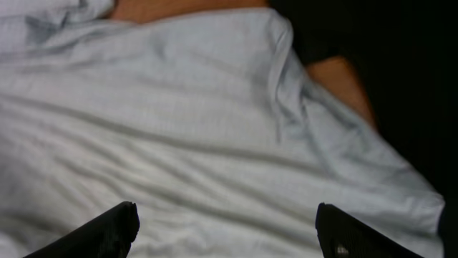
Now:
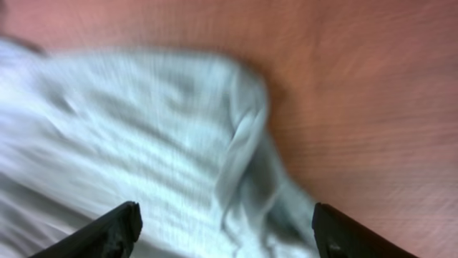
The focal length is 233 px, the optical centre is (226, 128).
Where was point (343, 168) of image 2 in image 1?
[337, 67]
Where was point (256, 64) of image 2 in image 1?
[283, 17]
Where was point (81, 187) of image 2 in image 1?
[166, 115]
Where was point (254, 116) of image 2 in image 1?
[285, 43]
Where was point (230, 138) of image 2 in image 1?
[271, 61]
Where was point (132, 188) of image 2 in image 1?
[205, 107]
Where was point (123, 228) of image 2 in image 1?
on the gripper
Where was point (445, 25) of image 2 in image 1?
out of view
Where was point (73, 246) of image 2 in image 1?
on the gripper
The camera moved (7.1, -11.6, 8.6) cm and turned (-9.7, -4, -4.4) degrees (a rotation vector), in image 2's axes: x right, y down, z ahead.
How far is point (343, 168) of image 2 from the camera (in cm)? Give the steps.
Match in image 1: (337, 67)
Lens distortion: small
Without the rotation = (337, 67) rotated by (9.7, 4, 4.4) degrees = (372, 30)
Disparity in y = 30 - 168 = -138 px
Pixels from centre = 30 - 128 = -98 px
Depth = (focal length * move down - pixels from centre * move ahead) / disparity = (233 * (-11.6) - (-98) * 8.6) / (-138) = (-2702.8 - (-842.8)) / (-138) = -1860 / (-138) = 13.5 cm
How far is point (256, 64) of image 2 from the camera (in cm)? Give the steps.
Match in image 1: (283, 17)
Lens distortion: small
Without the rotation = (283, 17) rotated by (9.7, 4, 4.4) degrees = (319, -33)
Disparity in y = -33 - 64 = -97 px
Pixels from centre = -33 - 128 = -161 px
Depth = (focal length * move down - pixels from centre * move ahead) / disparity = (233 * (-11.6) - (-161) * 8.6) / (-97) = (-2702.8 - (-1384.6)) / (-97) = -1318.2 / (-97) = 13.6 cm
